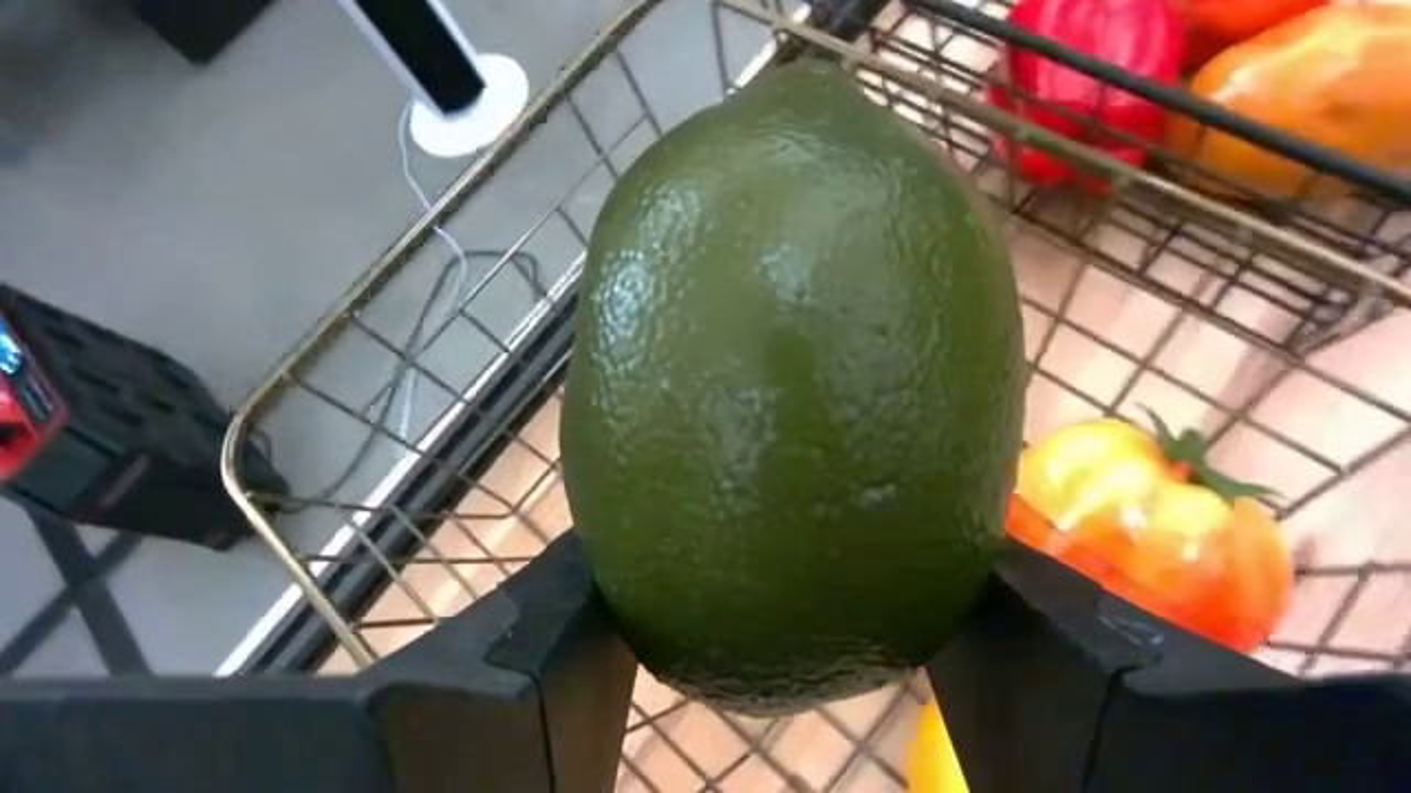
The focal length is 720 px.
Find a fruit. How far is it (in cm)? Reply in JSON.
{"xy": [796, 395], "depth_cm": 6.7}
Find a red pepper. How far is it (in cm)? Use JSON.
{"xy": [1125, 31], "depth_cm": 25.6}
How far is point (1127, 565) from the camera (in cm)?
18.7
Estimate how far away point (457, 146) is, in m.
1.61
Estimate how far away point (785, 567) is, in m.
0.07
